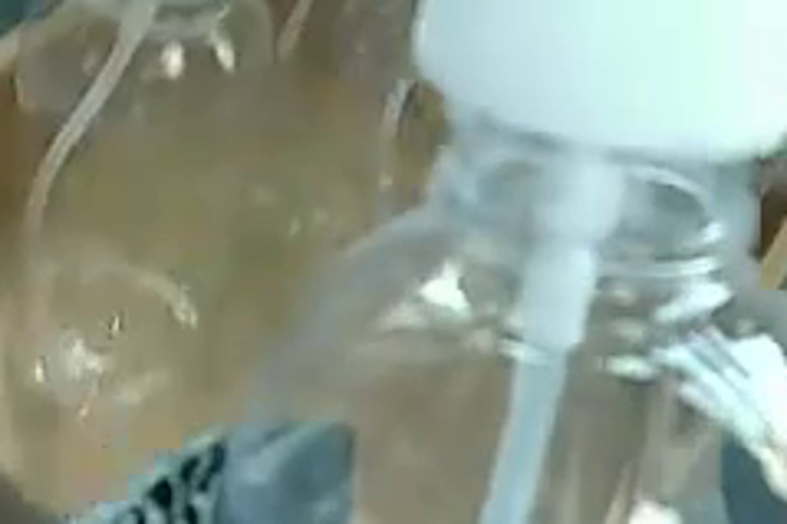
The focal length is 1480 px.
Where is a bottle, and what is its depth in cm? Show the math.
Location: (143, 51)
Endpoints: (17, 71), (237, 115)
Span in the image = sqrt((237 - 17)**2 + (115 - 71)**2) = 224 px
Physical span ~ 3.9 cm
Depth = focal length * physical span / span in the image = 1480 * 3.9 / 224 = 25.8 cm
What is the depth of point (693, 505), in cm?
9.6
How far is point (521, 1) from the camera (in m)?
0.09
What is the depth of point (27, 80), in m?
0.25
